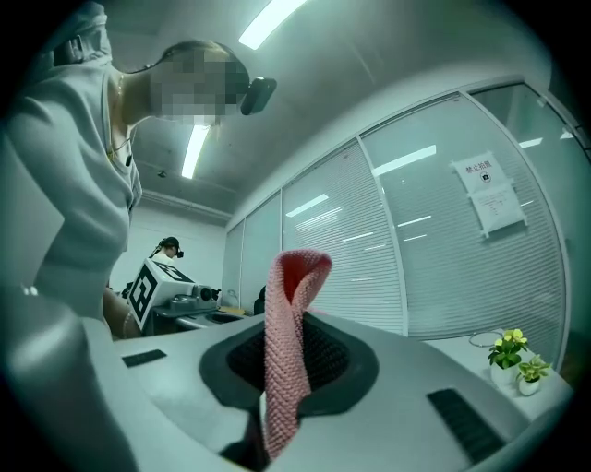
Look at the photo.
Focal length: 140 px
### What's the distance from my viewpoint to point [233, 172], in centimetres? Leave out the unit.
245.7

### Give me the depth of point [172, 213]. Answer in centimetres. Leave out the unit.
227.7

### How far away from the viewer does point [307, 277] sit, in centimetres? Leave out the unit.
10.1

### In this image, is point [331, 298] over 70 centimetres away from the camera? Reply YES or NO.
YES.

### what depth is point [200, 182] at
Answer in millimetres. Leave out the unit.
2068

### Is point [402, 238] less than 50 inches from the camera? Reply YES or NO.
YES.

